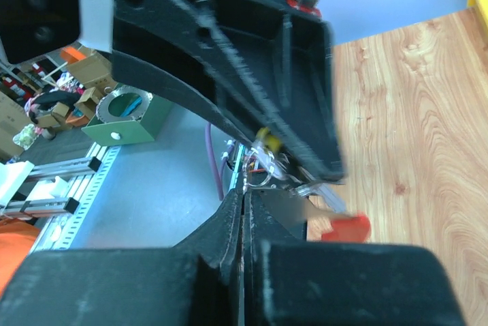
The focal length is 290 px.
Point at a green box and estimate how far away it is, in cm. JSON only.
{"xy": [139, 131], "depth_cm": 64.0}
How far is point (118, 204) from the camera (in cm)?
58.1
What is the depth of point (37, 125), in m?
3.27
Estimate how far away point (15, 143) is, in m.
3.31
